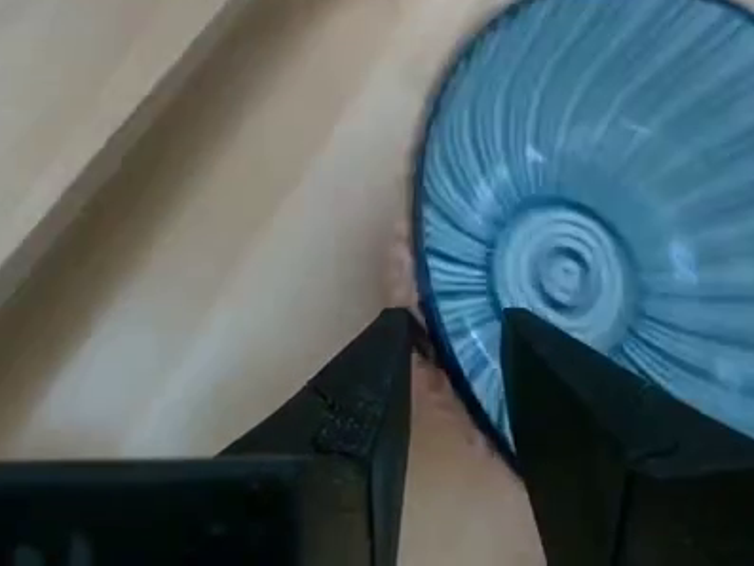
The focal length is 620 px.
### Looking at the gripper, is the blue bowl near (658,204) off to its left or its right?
right

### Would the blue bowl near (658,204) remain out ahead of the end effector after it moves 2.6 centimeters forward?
Yes.

